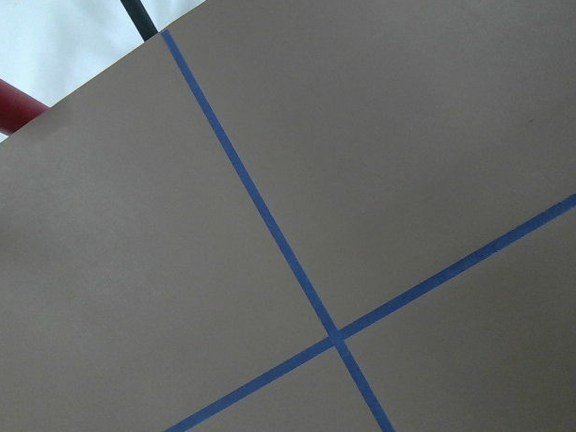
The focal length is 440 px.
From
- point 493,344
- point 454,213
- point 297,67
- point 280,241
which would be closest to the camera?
point 493,344

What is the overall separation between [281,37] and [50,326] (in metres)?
0.41

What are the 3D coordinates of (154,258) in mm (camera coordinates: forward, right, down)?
(464, -141, 45)

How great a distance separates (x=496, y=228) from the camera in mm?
397

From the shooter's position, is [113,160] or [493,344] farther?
[113,160]

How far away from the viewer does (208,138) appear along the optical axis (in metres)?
0.48

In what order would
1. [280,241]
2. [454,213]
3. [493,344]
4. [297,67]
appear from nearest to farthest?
[493,344]
[454,213]
[280,241]
[297,67]

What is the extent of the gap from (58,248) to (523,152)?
19.39 inches

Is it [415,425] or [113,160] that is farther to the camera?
[113,160]

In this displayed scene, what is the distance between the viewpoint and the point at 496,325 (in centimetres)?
38.2

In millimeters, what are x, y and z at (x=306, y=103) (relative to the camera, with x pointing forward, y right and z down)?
(459, 19, -118)

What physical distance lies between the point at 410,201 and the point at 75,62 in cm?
53.9

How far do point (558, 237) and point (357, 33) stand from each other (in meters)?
0.28

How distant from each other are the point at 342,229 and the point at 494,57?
0.22m

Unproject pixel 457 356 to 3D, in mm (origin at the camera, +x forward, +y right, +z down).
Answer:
(384, 149, 123)

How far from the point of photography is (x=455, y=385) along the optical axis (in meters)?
0.38

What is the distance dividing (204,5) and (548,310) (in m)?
0.48

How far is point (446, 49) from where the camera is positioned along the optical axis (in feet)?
1.44

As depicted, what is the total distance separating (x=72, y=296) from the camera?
476 millimetres

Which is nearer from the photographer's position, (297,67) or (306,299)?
(306,299)

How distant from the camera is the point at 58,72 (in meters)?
0.66

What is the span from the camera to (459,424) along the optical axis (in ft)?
1.23

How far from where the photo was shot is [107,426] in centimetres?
44.0
